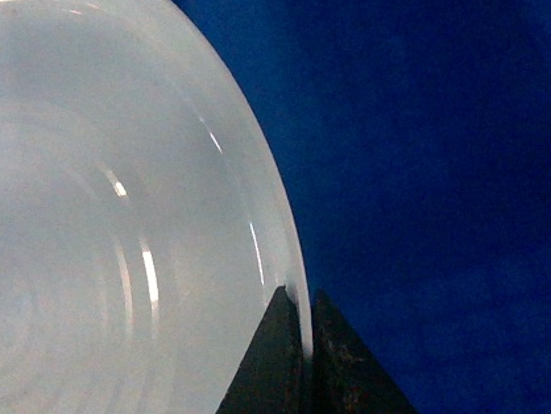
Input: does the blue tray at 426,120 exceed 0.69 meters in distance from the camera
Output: No
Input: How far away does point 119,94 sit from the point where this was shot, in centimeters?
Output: 12.2 centimeters
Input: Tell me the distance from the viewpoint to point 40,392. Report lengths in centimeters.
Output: 12.9 centimeters
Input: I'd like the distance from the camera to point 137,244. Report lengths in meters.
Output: 0.122 meters
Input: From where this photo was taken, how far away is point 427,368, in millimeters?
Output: 284 millimeters
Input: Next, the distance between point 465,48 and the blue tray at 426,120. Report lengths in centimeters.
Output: 5.0 centimeters
